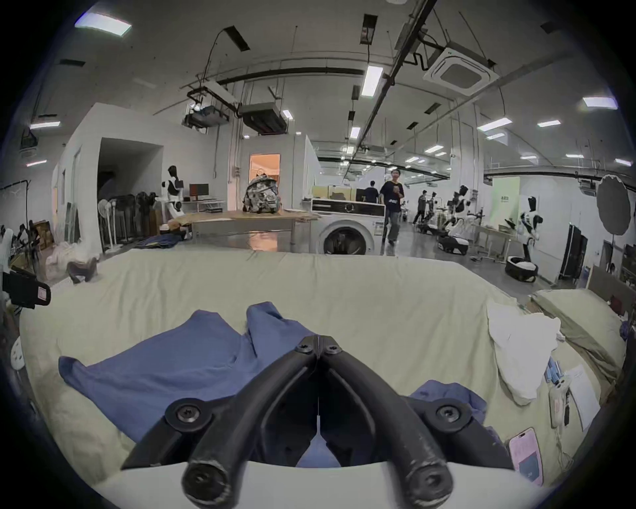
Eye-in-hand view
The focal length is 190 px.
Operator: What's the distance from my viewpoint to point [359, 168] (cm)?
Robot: 753.0 centimetres
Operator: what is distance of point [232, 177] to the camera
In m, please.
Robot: 5.651 metres
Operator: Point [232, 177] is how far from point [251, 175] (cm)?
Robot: 75.3 centimetres
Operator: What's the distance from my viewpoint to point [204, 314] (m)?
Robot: 0.387 metres
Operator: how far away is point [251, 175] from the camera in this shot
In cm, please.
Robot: 614.6 centimetres
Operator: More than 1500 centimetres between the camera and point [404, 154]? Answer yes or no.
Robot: No
